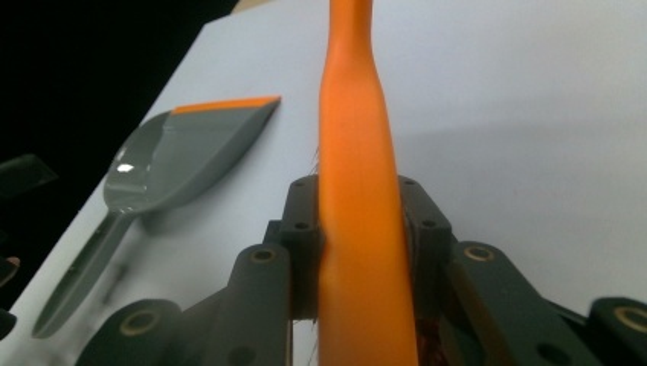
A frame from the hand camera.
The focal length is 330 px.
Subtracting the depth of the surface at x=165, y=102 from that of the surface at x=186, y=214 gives -0.16 metres.
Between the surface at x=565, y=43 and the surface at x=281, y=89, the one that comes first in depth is the surface at x=565, y=43.
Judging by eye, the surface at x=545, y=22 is 0.21 metres from the camera.
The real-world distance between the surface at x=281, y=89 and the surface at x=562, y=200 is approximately 0.25 metres.
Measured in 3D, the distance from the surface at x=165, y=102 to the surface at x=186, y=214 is 0.23 metres.
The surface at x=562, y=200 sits 0.15 metres from the camera.
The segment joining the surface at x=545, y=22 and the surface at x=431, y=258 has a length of 0.21 metres.
